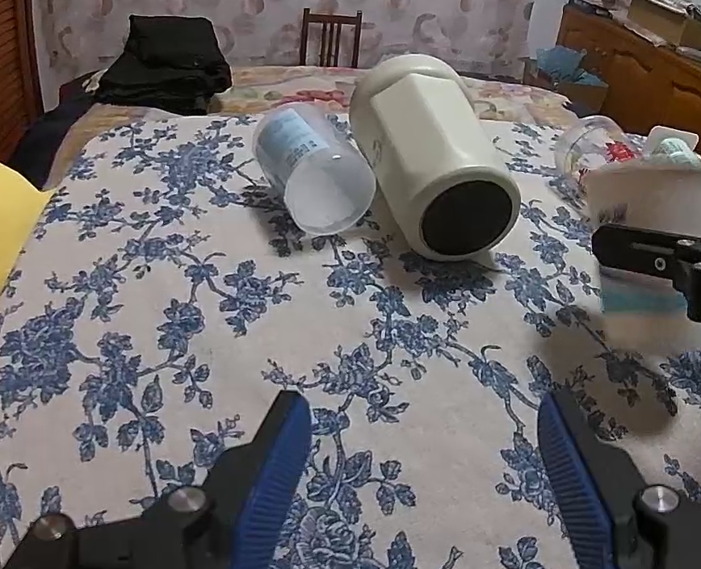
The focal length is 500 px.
the surface at (512, 513) distance from viewpoint: 0.170m
d(the surface at (669, 346), the surface at (295, 315)): 0.180m
the surface at (669, 346) z-depth: 0.186m
camera range to the surface at (437, 8): 1.897m
